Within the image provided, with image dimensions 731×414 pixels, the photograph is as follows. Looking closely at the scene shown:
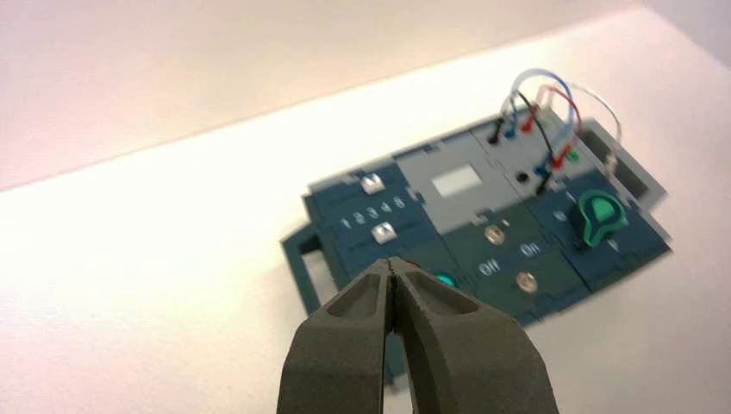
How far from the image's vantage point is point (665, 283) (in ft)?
1.409

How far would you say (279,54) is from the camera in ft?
1.601

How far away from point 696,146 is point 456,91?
1.142 ft

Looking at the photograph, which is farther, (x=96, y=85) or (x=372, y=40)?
(x=372, y=40)

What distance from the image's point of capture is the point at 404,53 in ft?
1.857

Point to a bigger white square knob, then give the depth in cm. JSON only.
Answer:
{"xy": [384, 231], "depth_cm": 36.3}

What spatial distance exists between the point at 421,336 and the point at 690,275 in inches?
19.82

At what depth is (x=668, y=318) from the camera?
1.345 feet

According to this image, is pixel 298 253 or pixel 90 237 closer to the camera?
pixel 298 253

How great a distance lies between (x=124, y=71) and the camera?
42.8cm

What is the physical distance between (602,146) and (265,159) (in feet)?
1.391

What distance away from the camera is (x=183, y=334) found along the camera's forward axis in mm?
409

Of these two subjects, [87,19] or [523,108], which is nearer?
[87,19]

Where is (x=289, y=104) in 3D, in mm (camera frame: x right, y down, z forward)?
(-113, -159, 562)

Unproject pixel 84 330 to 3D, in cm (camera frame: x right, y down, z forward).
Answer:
(-31.2, 13.4, 41.2)

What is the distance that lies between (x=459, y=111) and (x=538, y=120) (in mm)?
144

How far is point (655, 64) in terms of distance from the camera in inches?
24.07

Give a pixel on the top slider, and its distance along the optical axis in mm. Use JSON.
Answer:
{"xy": [372, 182], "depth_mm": 398}

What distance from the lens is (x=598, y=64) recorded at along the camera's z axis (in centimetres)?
61.2
